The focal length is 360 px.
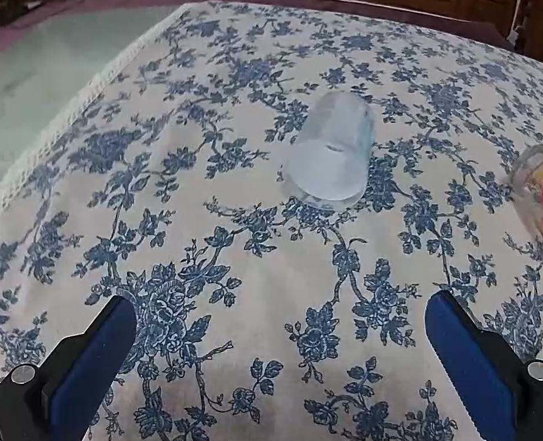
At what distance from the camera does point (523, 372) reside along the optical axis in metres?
0.065

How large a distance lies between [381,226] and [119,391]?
0.202 meters

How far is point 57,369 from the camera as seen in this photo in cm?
7.2

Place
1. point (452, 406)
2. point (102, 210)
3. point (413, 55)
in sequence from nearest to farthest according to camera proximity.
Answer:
point (452, 406) → point (102, 210) → point (413, 55)

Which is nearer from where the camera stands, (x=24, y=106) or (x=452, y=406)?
(x=452, y=406)

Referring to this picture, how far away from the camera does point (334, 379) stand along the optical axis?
17.9 cm

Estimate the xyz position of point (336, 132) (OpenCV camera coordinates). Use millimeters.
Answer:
(43, -59, 234)

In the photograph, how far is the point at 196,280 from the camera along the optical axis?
8.58 inches

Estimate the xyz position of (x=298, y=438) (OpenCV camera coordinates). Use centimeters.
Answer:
(1.3, 11.0, 15.8)

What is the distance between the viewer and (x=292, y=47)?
45.0 cm

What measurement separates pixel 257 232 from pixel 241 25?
1.344 ft

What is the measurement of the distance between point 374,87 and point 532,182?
212 mm

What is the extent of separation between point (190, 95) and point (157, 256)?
202mm

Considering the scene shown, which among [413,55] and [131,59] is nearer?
[131,59]

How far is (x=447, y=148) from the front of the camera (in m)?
0.314

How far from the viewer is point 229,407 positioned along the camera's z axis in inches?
6.60

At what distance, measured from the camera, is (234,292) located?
0.213 metres

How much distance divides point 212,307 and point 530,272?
0.763ft

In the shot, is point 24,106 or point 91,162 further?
point 24,106

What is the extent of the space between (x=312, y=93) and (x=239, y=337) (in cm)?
27.2

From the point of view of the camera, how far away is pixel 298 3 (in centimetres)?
95.9

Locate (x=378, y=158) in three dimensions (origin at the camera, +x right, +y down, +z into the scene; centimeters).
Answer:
(9.3, -5.3, 29.8)

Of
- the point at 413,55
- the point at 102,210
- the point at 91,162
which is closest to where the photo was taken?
the point at 102,210
